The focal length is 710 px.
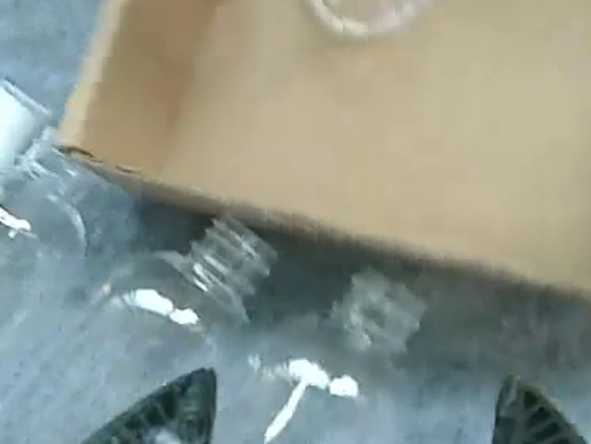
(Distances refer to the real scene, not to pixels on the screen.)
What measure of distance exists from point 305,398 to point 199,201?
0.057 m

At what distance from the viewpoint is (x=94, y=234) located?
8.08 inches

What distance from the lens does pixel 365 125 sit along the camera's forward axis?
193mm

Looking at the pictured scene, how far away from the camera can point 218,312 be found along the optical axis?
0.167m

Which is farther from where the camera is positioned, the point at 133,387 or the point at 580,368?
the point at 133,387

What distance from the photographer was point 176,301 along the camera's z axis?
6.54 inches

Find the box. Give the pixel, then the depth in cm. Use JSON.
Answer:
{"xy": [473, 149], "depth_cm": 18.4}

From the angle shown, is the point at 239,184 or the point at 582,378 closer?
the point at 582,378

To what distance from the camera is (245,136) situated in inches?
7.86

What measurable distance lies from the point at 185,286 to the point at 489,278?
0.074 metres

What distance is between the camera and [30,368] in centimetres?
20.1

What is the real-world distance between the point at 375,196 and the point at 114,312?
0.260 feet

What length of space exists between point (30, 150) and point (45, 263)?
0.035 metres

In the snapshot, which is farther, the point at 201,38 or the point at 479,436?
the point at 201,38

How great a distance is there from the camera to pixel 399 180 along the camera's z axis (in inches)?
7.35

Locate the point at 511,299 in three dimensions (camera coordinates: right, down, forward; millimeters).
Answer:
(53, 19, 175)

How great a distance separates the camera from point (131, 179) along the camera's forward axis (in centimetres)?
17.0

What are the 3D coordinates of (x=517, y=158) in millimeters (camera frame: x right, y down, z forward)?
(56, -16, 181)
